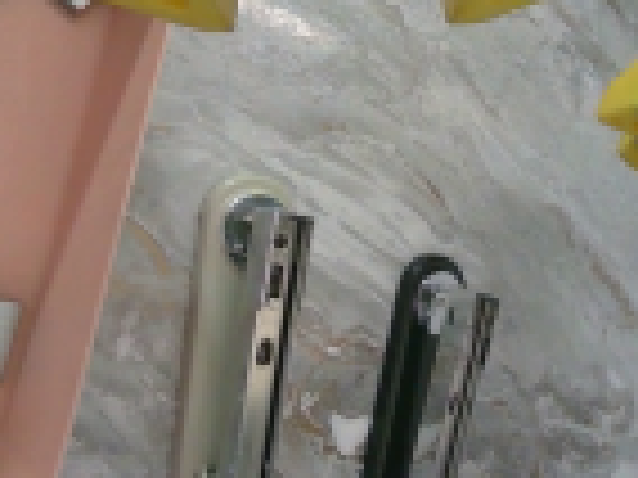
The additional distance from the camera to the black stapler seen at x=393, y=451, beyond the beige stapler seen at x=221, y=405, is 2 inches.
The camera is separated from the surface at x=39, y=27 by 7 inches.
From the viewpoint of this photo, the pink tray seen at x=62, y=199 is 8 inches away.
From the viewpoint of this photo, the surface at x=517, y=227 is 12 inches away.
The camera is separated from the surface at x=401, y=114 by 11 inches.
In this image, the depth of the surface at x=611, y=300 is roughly 14 inches.
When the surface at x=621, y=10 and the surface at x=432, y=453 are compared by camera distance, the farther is the surface at x=621, y=10.
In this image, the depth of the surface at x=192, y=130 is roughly 9 inches.
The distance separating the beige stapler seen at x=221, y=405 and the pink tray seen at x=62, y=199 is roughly 3 inches.
